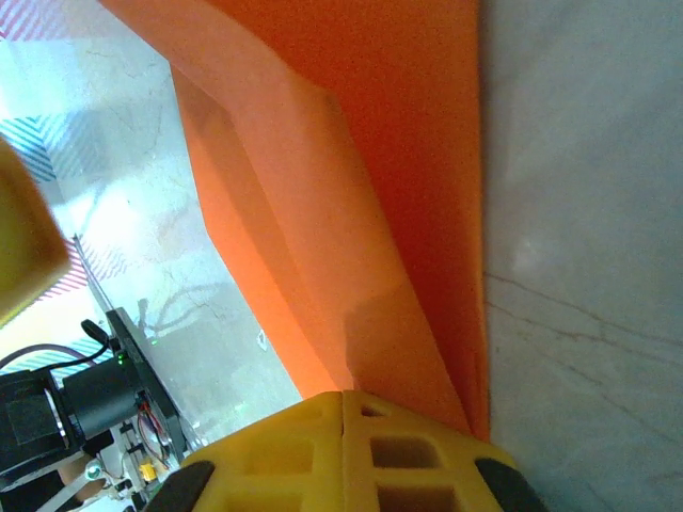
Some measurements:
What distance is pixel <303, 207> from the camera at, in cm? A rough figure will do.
8 cm.

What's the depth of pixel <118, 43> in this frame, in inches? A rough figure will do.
6 in.

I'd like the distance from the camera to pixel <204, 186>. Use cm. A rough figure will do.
13 cm.

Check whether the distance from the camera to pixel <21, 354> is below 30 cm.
No.

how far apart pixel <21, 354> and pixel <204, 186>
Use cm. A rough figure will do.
70 cm.

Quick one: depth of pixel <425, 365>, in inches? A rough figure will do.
3 in.

